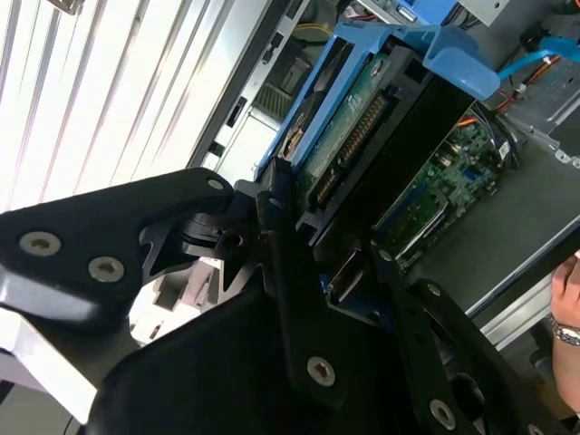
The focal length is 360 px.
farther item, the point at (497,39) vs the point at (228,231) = the point at (497,39)
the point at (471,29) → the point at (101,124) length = 46 centimetres
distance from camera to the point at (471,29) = 40 centimetres
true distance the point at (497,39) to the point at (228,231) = 44 centimetres
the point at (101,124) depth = 46 centimetres
